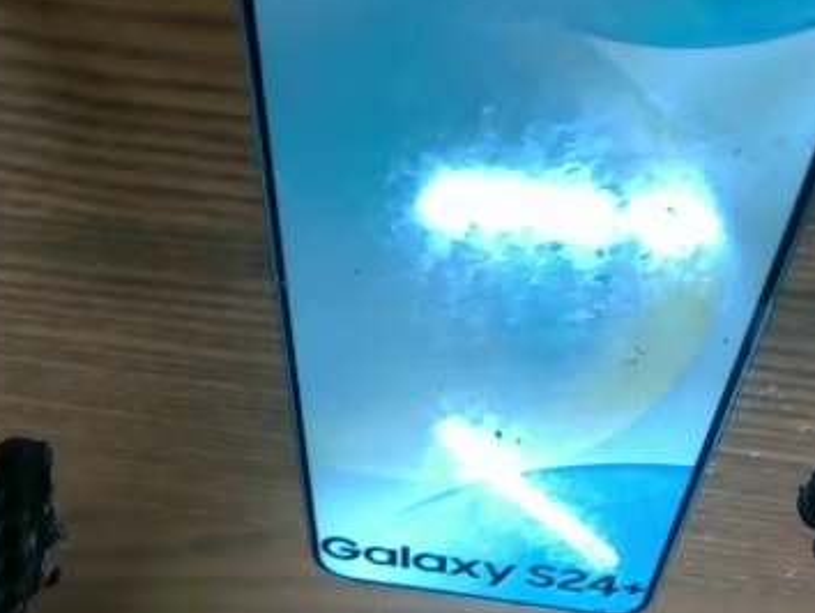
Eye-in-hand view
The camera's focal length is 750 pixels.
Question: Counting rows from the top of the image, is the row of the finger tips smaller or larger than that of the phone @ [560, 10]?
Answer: The row number is larger for the finger tips.

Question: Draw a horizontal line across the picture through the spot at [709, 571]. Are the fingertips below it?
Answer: No.

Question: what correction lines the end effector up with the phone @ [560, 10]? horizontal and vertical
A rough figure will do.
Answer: Translate 2 cm to the right and 6 cm up.

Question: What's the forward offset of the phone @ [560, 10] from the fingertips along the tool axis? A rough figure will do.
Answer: About 2 cm.

